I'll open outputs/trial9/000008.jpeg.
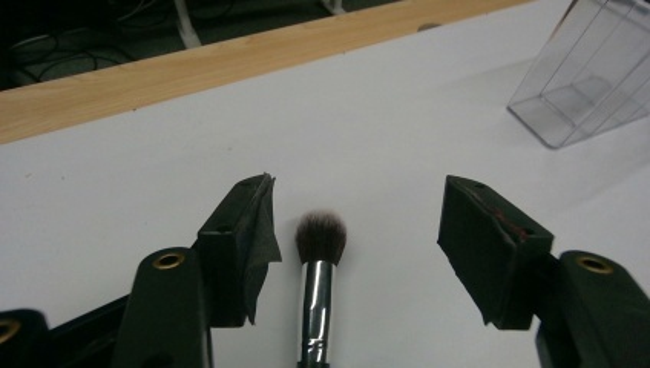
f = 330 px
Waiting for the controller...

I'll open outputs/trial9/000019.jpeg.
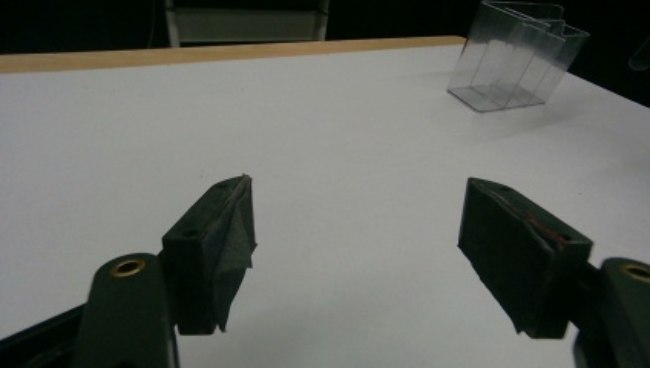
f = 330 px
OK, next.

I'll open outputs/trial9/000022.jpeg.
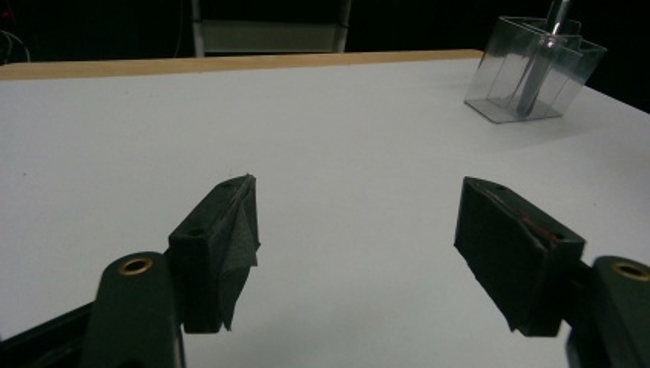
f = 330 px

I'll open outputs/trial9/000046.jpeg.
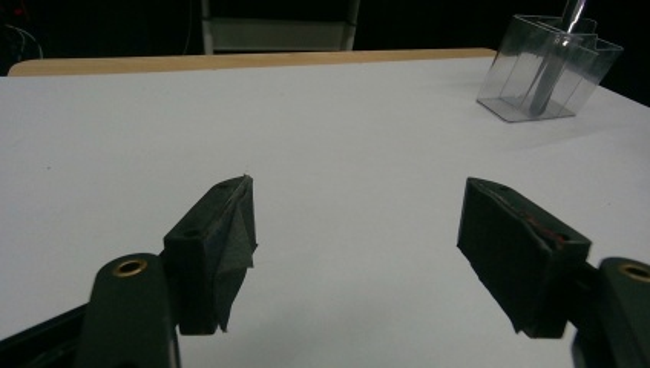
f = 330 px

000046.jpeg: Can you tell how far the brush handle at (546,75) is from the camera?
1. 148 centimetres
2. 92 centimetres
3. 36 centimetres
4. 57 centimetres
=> 3.
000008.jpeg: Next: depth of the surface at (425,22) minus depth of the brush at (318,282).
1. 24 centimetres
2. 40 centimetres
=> 1.
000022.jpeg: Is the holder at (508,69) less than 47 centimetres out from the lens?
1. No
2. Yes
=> 2.
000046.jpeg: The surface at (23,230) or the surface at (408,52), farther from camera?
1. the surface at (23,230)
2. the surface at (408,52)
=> 2.
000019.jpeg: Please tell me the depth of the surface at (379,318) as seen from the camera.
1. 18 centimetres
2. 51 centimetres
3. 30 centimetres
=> 1.
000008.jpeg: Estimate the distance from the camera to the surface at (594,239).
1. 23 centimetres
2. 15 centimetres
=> 1.
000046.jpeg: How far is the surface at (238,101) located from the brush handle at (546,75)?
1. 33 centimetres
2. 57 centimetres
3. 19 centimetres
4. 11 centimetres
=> 1.
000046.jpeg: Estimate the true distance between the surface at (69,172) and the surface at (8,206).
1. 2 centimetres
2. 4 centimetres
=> 2.
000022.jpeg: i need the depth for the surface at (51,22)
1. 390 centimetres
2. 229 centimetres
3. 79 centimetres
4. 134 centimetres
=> 4.
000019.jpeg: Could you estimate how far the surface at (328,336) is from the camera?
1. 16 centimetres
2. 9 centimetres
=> 1.
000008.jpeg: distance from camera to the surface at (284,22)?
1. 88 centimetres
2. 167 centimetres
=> 2.
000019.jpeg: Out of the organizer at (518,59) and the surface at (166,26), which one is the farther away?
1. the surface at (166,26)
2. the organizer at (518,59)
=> 1.
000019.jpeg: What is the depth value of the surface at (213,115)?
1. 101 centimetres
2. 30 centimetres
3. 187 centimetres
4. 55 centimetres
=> 2.
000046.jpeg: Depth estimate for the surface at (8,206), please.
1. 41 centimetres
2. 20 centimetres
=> 2.
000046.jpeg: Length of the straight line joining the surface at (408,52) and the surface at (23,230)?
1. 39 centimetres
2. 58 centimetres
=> 2.
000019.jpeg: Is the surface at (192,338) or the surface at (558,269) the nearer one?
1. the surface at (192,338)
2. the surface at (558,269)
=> 2.
